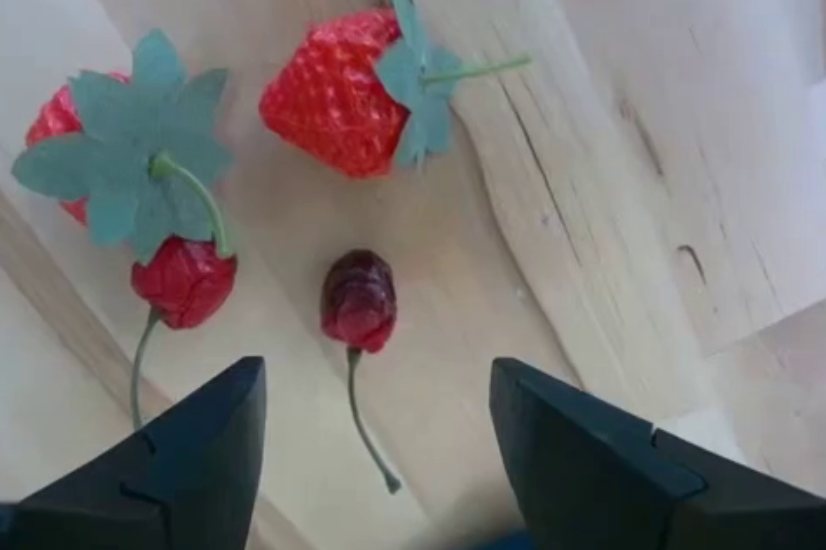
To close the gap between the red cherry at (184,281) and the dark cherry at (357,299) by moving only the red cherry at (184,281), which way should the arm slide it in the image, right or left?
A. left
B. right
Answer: B. right
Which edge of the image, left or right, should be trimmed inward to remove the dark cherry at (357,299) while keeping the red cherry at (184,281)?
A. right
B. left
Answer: A. right
